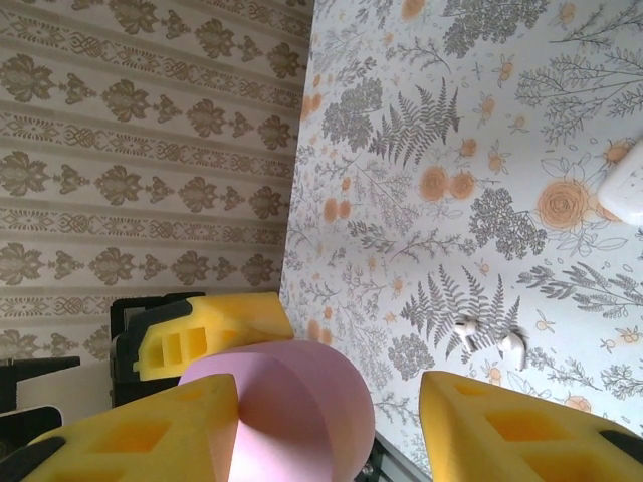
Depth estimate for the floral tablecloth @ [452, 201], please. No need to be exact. about 42 centimeters
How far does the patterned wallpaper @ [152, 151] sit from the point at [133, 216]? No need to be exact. about 12 centimeters
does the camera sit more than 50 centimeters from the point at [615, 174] no
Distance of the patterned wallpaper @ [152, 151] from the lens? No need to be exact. about 68 centimeters
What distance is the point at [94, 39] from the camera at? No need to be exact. about 61 centimeters
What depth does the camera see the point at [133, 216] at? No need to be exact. about 68 centimeters
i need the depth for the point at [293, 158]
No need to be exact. about 82 centimeters
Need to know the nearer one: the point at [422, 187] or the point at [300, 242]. the point at [422, 187]
